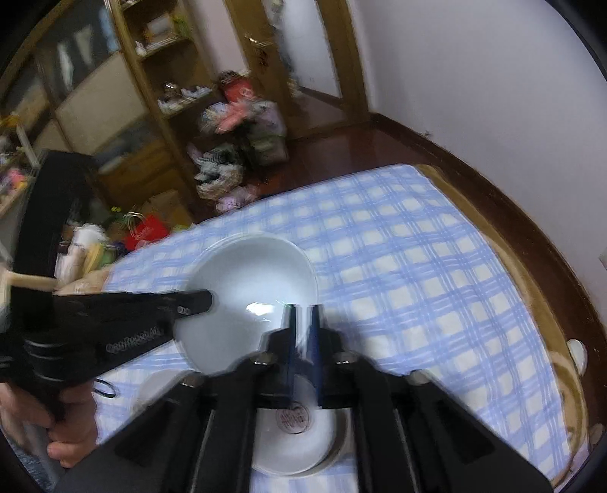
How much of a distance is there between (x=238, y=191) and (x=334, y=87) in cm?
145.8

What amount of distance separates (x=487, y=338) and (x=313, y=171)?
1422mm

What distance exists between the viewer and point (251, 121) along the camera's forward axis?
1164 mm

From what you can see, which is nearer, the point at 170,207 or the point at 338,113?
the point at 170,207

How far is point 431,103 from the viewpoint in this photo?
1.056 metres

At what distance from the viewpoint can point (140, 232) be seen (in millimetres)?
991

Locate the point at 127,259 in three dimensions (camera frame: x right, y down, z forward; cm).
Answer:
(-51.2, 2.4, 54.5)

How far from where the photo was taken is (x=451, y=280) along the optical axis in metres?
0.280

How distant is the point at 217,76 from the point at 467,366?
1963 millimetres

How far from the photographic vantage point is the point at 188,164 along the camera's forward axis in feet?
4.222

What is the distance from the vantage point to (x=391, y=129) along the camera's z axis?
1675 millimetres

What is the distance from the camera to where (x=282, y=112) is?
1696 millimetres

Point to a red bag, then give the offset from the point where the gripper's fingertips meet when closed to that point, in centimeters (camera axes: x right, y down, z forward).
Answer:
[146, 235], offset (-80.6, -12.0, 88.5)

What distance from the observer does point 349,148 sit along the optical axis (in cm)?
161.6

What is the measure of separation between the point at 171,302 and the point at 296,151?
5.934ft

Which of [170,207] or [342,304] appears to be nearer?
[342,304]

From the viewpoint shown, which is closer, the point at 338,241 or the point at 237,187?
the point at 338,241

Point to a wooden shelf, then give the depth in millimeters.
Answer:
(150, 81), 887 millimeters

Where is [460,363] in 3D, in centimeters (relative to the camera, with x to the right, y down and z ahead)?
(18.4, 13.1, 20.4)
